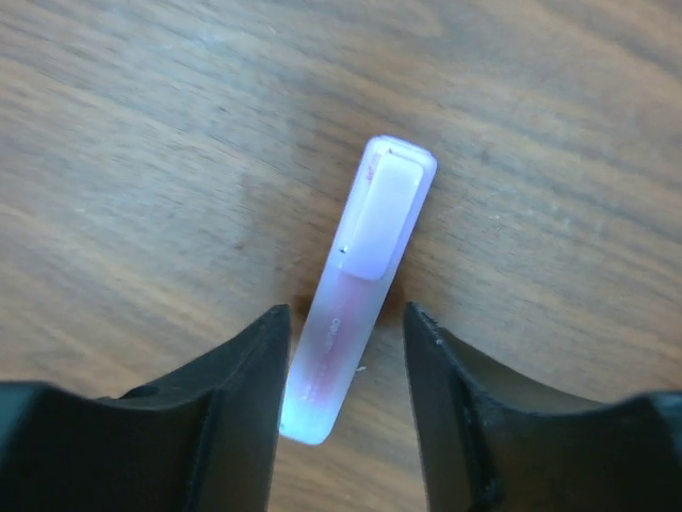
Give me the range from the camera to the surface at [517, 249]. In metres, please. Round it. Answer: Approx. 0.15 metres.
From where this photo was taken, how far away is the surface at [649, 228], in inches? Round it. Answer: Approx. 6 inches.
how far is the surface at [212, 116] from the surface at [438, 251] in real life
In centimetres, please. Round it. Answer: Approx. 9 centimetres.
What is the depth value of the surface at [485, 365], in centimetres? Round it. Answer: Approx. 9 centimetres.
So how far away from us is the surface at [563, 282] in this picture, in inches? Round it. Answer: Approx. 6 inches.
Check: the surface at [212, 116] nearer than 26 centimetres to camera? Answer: Yes.
